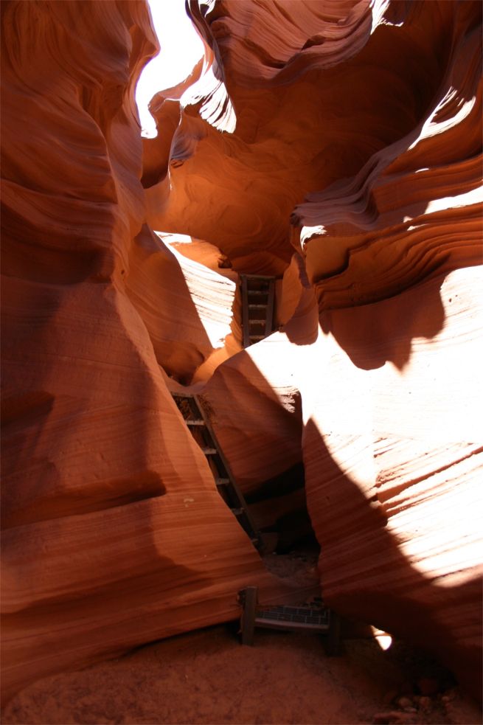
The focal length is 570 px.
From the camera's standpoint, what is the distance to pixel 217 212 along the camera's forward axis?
9.40 meters

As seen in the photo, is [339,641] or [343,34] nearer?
[339,641]

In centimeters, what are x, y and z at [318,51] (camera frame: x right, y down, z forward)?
(95, -383, 699)

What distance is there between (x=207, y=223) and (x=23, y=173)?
531cm

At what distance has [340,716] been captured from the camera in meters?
3.66

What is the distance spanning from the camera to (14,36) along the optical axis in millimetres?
4293

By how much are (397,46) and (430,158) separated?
6.53 ft

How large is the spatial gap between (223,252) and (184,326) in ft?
11.1

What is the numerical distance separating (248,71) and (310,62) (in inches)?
40.4

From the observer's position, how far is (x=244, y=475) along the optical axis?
609cm

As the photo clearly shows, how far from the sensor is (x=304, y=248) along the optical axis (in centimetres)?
565

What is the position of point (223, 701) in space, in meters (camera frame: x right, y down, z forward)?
(-0.12, 2.25, 3.76)

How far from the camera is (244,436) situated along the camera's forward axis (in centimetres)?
614

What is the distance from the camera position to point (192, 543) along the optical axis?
4383mm

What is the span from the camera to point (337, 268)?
5.60 meters

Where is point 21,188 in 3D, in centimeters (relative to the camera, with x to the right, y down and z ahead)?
(-171, -135, 439)

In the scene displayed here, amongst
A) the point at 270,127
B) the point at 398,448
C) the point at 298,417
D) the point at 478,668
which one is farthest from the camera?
the point at 270,127

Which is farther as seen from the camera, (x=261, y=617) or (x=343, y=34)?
(x=343, y=34)

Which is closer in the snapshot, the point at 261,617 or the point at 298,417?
the point at 261,617

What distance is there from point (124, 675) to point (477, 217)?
4.38 meters

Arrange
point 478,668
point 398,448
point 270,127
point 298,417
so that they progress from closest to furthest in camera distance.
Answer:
point 478,668, point 398,448, point 298,417, point 270,127

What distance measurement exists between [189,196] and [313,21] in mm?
3135

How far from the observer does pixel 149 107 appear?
9.22 meters
